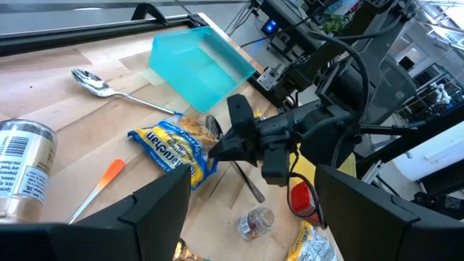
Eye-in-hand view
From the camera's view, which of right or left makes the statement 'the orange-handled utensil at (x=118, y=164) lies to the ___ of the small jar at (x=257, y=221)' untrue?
right

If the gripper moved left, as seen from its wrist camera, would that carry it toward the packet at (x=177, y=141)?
yes

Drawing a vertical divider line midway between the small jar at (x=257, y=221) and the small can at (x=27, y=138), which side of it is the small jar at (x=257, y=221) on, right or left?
right

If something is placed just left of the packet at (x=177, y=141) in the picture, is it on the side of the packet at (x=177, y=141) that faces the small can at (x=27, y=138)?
yes

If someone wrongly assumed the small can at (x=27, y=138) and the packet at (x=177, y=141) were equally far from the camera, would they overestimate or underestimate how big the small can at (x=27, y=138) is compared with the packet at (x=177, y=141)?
overestimate

